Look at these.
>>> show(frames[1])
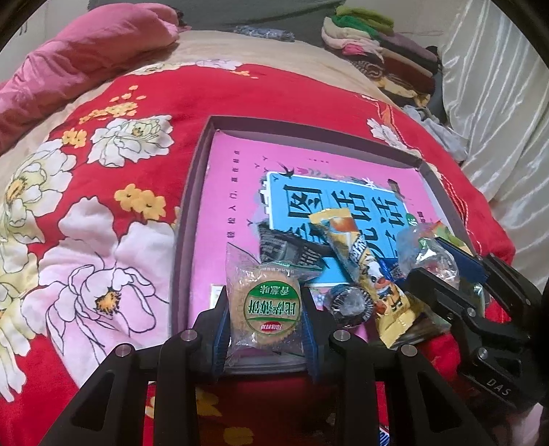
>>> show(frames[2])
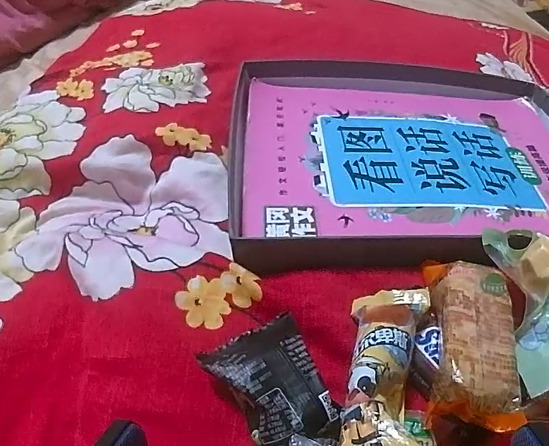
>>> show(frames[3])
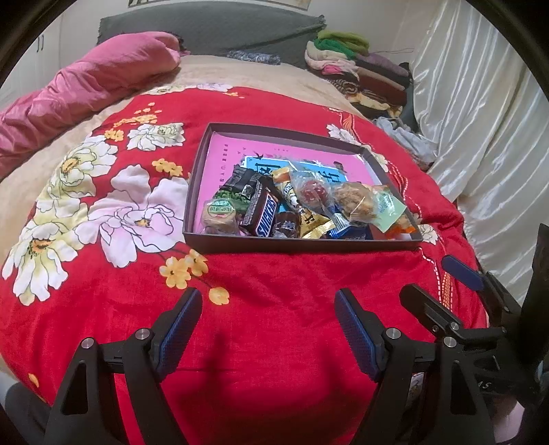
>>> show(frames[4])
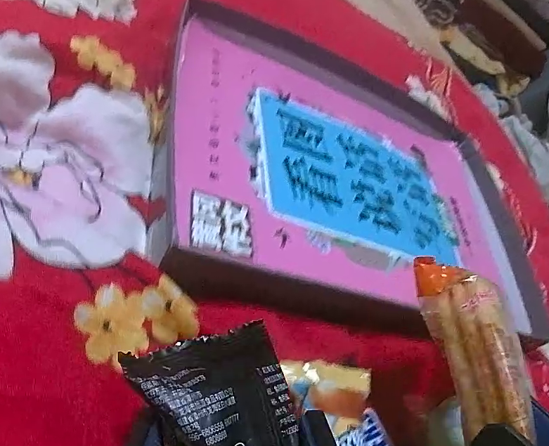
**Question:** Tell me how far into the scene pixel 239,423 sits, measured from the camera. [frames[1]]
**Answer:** 8.6 centimetres

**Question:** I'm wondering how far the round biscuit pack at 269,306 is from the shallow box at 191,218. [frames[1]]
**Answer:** 9.1 centimetres

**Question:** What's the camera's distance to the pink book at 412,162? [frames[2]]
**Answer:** 31.5 centimetres

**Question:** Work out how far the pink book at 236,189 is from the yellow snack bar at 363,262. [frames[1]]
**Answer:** 12.0 centimetres

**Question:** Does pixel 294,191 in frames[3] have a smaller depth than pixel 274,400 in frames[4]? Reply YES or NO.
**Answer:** NO

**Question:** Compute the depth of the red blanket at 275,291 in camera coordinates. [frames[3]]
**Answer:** 18.7 centimetres

